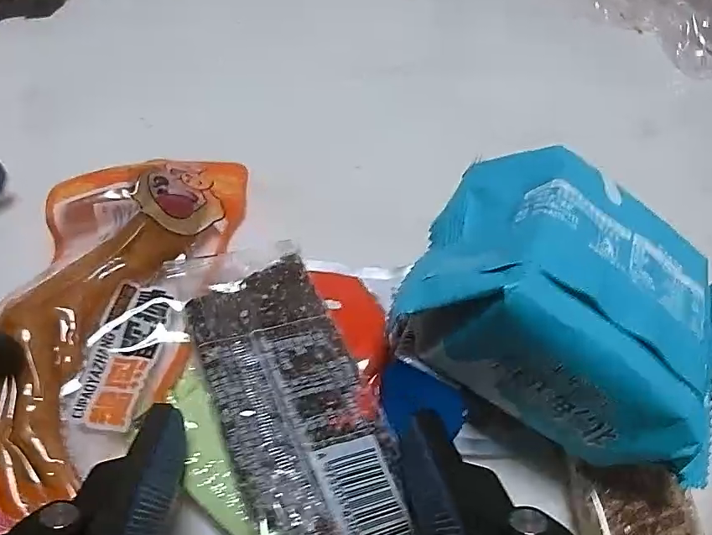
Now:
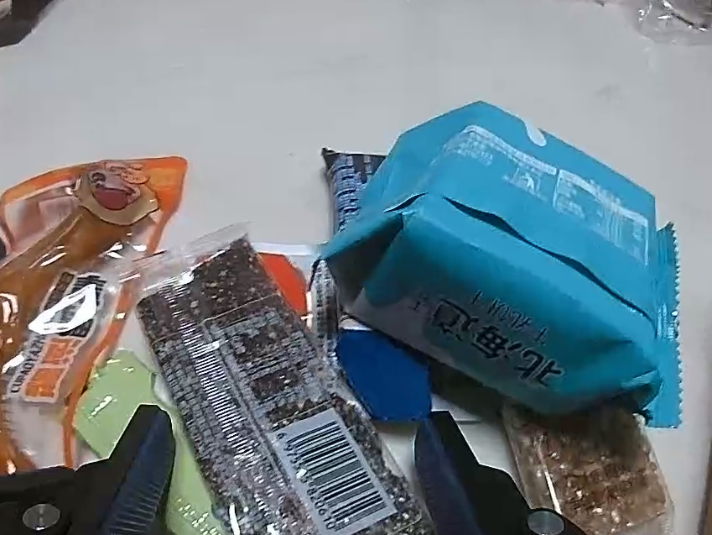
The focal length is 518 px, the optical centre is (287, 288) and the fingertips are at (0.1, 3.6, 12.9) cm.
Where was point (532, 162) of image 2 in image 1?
[611, 224]
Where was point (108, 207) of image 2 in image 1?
[172, 215]
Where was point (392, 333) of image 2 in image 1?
[461, 380]
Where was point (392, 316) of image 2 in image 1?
[466, 368]
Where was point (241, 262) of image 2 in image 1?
[292, 278]
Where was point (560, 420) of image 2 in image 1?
[609, 473]
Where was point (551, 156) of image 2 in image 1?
[626, 217]
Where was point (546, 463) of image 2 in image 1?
[603, 511]
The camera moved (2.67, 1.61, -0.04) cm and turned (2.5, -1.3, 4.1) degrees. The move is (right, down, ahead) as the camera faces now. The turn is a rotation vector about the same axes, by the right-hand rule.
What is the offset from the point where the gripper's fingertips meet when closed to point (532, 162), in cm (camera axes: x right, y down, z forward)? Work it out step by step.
Same point in image 1: (611, 224)
Lens distortion: too large to triangulate
Depth by eye ~ 11.7 cm
Right of the camera ~ 6.2 cm
Down from the camera ~ -3.2 cm
Offset = (right, down, depth) - fingertips = (6.2, -3.2, 11.7) - (0.1, 3.6, 12.9) = (6.1, -6.8, -1.2) cm
Between the fingers? no
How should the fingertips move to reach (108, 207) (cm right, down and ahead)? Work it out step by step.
Same point in image 1: (172, 215)
Lens distortion: too large to triangulate
Depth by eye ~ 18.3 cm
Right of the camera ~ -6.6 cm
Down from the camera ~ -3.0 cm
Offset = (right, down, depth) - fingertips = (-6.6, -3.0, 18.3) - (0.1, 3.6, 12.9) = (-6.7, -6.6, 5.4) cm
Between the fingers? no
